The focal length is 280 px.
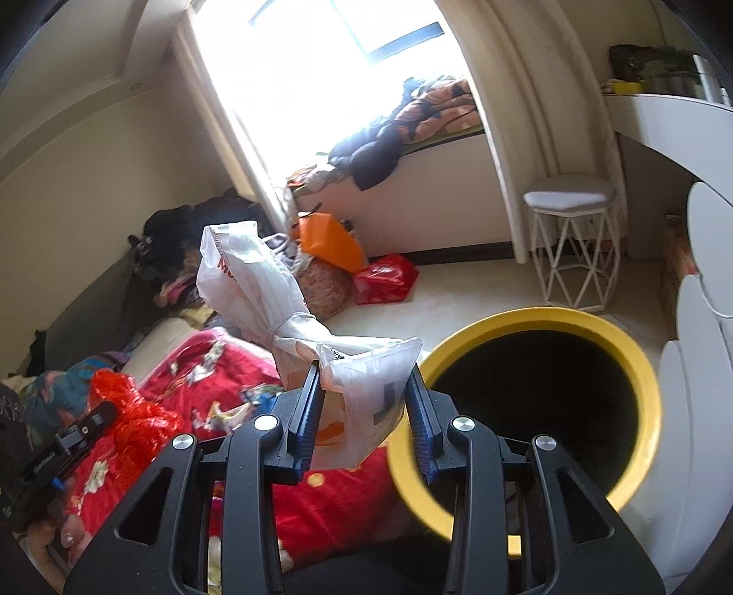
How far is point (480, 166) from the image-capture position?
1081mm

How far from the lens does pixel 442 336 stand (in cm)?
110.9

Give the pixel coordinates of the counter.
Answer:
(678,119)

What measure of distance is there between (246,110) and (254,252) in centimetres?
201.4

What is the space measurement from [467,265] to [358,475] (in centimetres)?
134.7

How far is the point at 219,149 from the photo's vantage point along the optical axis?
1605mm

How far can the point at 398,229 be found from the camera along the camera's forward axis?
1.558 meters

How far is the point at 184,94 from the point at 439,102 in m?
2.487

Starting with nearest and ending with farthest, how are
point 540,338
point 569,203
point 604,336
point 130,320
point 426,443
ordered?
1. point 426,443
2. point 604,336
3. point 540,338
4. point 569,203
5. point 130,320

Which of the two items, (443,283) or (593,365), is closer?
(593,365)

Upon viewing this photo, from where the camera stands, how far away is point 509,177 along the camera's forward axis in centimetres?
84.6

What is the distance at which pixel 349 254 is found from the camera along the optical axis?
62.08 inches

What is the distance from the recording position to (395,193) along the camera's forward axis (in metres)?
1.416

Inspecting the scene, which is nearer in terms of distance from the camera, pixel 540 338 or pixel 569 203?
pixel 540 338

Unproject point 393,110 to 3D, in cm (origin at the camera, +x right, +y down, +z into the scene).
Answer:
(14.5, -95.3, 117.4)

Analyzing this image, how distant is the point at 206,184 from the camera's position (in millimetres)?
2304

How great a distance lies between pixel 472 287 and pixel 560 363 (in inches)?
40.82

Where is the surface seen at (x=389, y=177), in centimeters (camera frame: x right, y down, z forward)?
(12.7, -64.4, 136.7)
